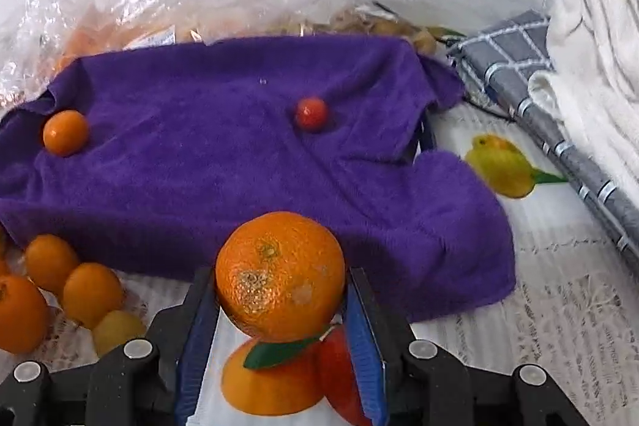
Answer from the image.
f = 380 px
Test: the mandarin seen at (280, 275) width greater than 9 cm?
no

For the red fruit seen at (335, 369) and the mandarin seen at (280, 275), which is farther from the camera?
the red fruit

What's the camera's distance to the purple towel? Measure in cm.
25.8 cm

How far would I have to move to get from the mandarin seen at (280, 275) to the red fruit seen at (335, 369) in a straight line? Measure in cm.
7.1 cm

